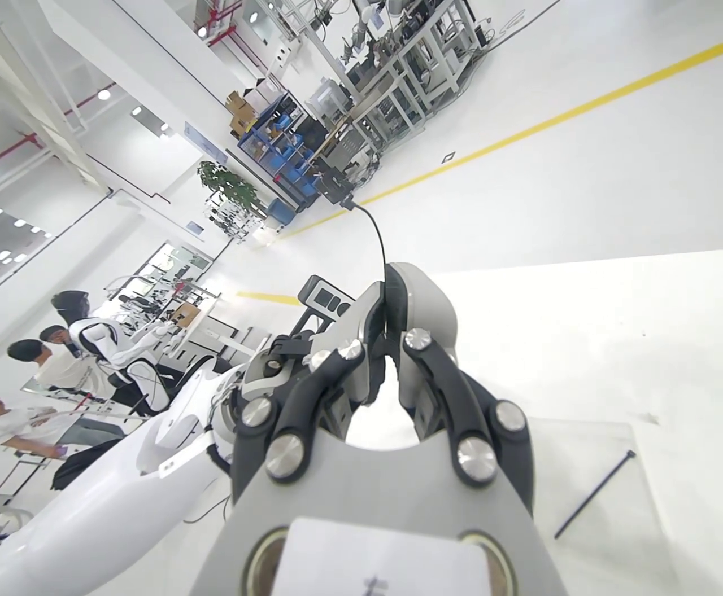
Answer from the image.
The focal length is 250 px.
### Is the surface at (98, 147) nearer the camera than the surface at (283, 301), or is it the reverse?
The surface at (283, 301).

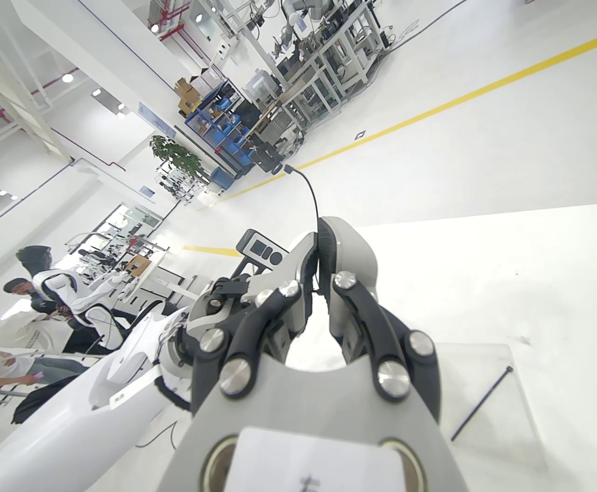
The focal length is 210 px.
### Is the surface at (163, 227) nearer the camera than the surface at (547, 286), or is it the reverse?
The surface at (547, 286).

